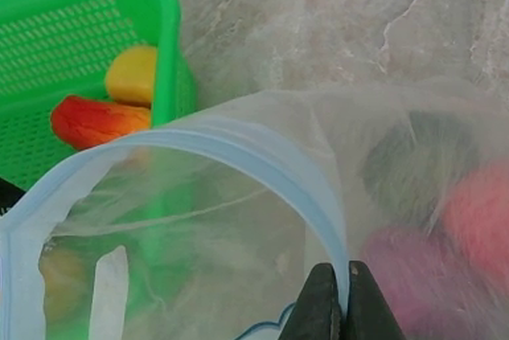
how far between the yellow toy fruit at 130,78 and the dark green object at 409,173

22.4cm.

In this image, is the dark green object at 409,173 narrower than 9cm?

Yes.

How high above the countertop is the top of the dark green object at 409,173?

1.7cm.

